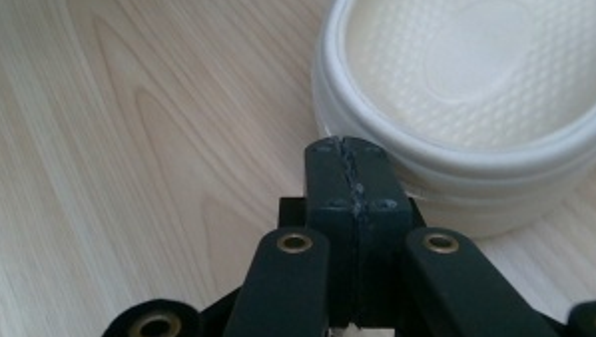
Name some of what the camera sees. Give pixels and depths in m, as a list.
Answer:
- clog [505, 42]: 0.137 m

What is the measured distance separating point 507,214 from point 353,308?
5.9 centimetres

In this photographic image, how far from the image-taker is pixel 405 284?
0.07m

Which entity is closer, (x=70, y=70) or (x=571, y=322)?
(x=571, y=322)

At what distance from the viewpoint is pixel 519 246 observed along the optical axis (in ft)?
0.45

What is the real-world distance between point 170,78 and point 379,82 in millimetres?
94

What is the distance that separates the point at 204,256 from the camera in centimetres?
14.9

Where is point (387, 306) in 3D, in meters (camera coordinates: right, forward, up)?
(0.017, 0.081, -0.025)

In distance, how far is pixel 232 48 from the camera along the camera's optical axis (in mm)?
182

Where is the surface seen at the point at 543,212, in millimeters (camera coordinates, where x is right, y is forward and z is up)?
(78, 136, -14)

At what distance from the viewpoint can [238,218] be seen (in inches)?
6.01

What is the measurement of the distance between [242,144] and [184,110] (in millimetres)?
29

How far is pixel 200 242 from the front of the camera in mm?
151

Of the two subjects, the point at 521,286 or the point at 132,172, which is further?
the point at 132,172

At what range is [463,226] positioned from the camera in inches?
4.58

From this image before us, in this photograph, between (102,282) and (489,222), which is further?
(102,282)

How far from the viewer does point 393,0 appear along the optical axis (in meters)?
0.15

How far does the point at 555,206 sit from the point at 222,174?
113mm
